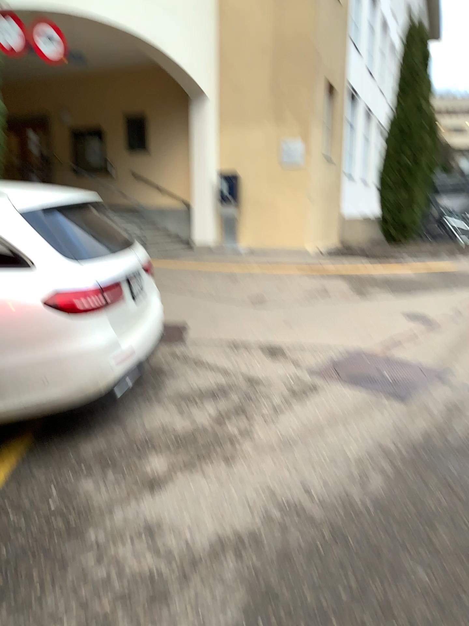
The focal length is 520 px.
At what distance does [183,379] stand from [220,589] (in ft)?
6.67

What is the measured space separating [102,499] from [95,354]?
2.27 feet

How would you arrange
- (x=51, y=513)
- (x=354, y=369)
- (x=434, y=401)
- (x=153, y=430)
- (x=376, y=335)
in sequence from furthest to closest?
1. (x=376, y=335)
2. (x=354, y=369)
3. (x=434, y=401)
4. (x=153, y=430)
5. (x=51, y=513)

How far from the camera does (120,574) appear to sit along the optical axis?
76.3 inches

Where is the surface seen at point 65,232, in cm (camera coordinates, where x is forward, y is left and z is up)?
(273, 88, 39)

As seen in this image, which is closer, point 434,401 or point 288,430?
point 288,430

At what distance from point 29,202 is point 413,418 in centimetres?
264

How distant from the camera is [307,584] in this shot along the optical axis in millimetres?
1928

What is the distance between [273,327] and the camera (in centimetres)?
491

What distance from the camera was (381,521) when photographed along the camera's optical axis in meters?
2.27

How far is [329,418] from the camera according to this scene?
334 cm

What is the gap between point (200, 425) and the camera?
10.4 feet

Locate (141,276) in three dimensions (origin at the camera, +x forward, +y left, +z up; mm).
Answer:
(3441, 609, 197)

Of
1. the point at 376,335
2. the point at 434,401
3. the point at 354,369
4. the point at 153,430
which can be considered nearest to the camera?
the point at 153,430

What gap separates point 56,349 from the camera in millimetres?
2572

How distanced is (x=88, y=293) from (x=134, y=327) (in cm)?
46

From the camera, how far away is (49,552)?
206cm

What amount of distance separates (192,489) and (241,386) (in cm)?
131

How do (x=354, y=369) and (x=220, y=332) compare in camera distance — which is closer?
(x=354, y=369)

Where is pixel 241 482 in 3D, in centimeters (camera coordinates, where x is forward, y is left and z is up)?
(258, -4, -87)

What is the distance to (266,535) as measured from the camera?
219cm

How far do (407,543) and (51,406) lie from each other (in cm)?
178
